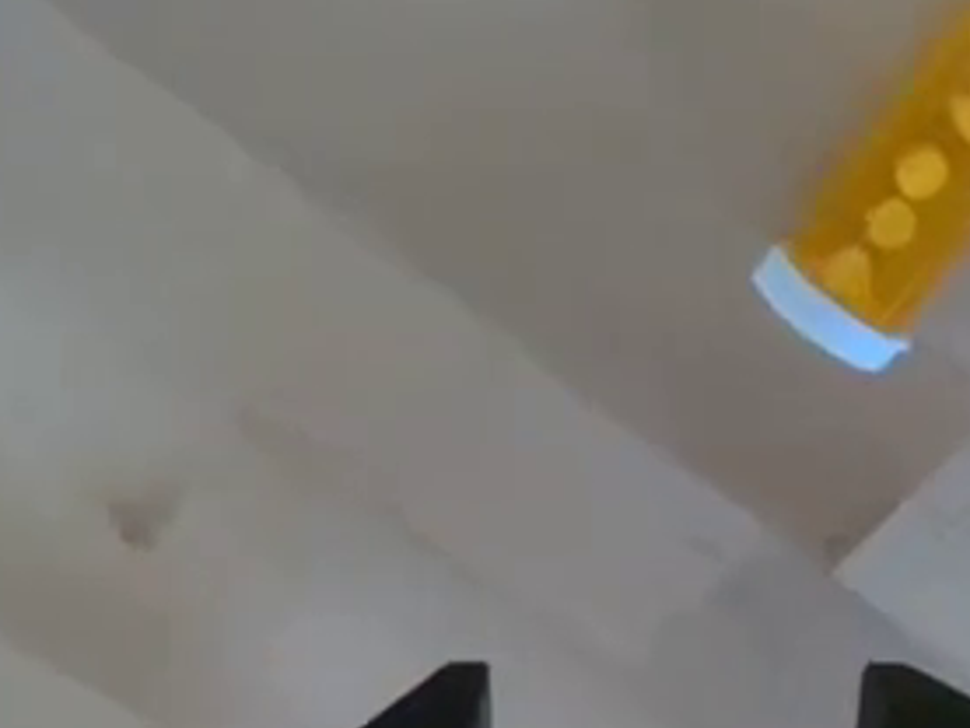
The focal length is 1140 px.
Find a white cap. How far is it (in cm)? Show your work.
Position in the image: (859, 344)
Opposite edges: (758, 269), (890, 362)
Size in the image = sqrt((890 - 758)^2 + (362 - 269)^2) = 161 px
Actual size: about 2.8 cm
Distance from the camera = focal length * actual size / size in the image = 1140 * 2.8 / 161 = 19.8 cm
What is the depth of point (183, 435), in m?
0.239
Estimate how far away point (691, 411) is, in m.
0.213
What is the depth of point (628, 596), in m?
0.235
